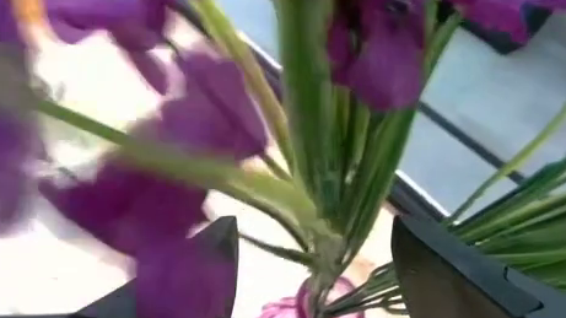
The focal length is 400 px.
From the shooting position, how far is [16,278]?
0.908 ft

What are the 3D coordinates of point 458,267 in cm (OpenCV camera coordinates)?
(3.3, 2.0, 7.4)

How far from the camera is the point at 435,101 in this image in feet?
6.621

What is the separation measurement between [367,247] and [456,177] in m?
1.567

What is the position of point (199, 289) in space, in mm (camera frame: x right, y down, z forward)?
(-15, 24, 72)

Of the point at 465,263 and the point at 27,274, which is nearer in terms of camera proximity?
the point at 465,263

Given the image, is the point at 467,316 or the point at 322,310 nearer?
the point at 467,316

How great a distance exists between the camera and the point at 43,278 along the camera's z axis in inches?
11.07

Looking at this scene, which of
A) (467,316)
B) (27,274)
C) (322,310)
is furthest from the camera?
(27,274)

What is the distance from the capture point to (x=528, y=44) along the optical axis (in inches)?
102.58

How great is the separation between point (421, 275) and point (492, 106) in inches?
90.47

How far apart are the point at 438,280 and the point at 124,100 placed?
15.00 inches

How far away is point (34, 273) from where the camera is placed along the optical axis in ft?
0.923

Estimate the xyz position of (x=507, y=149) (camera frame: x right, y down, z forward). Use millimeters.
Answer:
(1078, -47, 1908)

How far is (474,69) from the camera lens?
7.500ft

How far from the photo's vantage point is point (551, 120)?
2.139m

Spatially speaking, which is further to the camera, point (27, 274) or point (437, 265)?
point (27, 274)

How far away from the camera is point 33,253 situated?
0.950 ft

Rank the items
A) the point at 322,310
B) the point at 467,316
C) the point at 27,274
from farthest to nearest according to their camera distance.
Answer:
the point at 27,274 > the point at 322,310 > the point at 467,316

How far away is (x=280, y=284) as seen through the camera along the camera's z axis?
0.321 m

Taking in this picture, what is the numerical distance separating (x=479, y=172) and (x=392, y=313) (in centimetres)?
168.1
